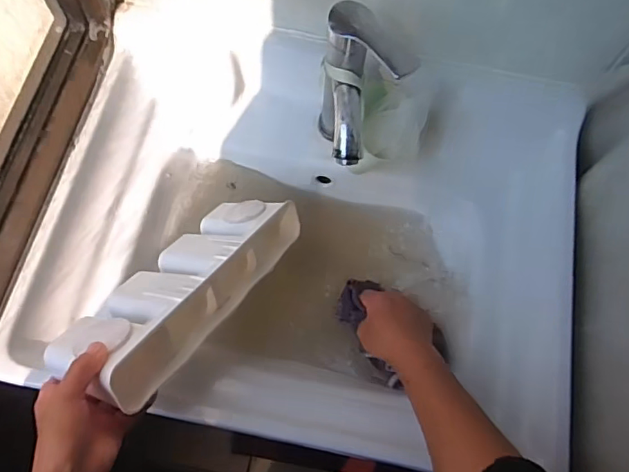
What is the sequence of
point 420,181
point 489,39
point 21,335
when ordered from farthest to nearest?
point 420,181
point 489,39
point 21,335

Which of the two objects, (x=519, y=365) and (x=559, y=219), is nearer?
(x=519, y=365)

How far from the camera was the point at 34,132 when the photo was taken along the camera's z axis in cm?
58.9

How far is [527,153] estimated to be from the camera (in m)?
0.668

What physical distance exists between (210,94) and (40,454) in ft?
1.587

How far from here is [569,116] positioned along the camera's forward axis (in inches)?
25.99

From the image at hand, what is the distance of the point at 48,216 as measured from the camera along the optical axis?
574mm

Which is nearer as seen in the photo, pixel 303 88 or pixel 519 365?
pixel 519 365

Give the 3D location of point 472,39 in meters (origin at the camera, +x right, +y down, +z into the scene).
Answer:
(0.185, -0.229, 0.608)

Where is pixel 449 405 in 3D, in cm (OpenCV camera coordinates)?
(11.8, 14.7, 43.6)

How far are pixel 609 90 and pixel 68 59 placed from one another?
66.3cm

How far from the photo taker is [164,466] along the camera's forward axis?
114.4 centimetres

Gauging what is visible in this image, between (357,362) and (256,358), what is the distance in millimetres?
120

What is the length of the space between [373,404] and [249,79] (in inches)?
17.50

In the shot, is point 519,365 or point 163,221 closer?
point 519,365

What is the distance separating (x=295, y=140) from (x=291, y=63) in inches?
3.88

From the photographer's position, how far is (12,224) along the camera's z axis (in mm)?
554

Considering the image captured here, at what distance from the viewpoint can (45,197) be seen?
0.579 meters

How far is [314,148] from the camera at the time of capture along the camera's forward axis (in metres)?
0.698

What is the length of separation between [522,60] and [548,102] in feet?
0.230

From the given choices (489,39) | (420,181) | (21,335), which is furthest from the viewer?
(420,181)

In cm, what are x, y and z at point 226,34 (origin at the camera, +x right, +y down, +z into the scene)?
(-11.4, -26.0, 66.8)

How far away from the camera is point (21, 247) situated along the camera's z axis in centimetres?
55.3
